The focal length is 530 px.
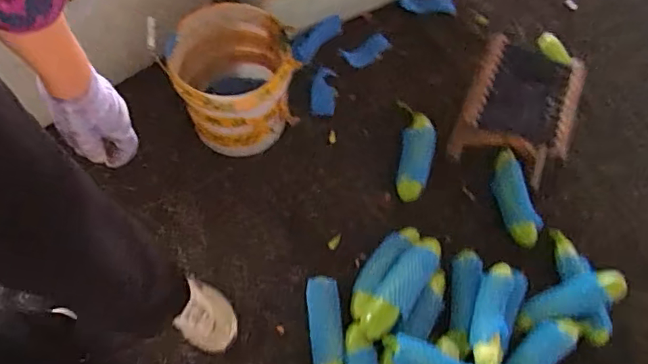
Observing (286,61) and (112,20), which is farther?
(112,20)

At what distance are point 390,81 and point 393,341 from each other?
2.147 ft

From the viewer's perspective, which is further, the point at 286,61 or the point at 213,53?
the point at 213,53

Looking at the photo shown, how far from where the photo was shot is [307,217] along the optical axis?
1.173 metres

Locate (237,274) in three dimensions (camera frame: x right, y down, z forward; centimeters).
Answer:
(-18.0, 19.3, 109.8)

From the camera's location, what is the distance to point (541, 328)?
41.10 inches

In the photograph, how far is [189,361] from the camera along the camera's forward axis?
1008 mm

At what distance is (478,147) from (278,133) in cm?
46.9

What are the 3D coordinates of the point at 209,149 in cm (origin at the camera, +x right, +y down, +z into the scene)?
(-25.9, -7.4, 119.8)

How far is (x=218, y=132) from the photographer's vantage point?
112.6cm

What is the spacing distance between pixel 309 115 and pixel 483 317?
606 millimetres

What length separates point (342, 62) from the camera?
133.0cm

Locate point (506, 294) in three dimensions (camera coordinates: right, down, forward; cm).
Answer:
(36.2, 22.4, 104.5)

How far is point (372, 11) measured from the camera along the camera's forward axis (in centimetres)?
144.3

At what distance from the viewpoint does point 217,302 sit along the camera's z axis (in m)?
1.012

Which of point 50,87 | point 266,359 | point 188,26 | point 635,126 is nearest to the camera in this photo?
point 50,87

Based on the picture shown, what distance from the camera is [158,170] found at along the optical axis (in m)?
1.170

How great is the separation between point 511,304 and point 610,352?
23.9 centimetres

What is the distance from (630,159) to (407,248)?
0.663 metres

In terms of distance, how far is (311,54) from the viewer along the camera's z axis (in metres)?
1.321

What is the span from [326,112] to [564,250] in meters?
0.618

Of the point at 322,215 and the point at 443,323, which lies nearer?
the point at 443,323

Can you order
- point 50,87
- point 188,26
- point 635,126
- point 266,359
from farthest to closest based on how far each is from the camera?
point 635,126 > point 188,26 > point 266,359 > point 50,87
